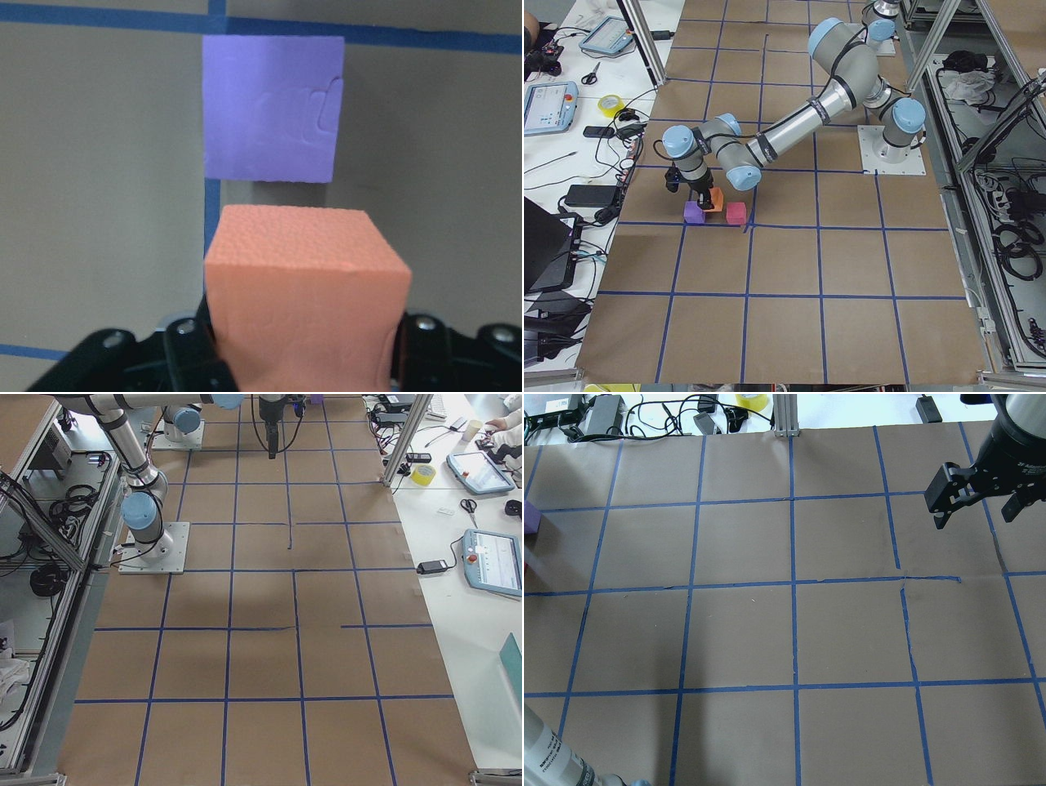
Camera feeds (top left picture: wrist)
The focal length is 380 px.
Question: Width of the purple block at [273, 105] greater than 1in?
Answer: yes

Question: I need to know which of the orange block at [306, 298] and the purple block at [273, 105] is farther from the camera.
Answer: the purple block

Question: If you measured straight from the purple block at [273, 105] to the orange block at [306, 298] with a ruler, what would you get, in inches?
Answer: 3.5in

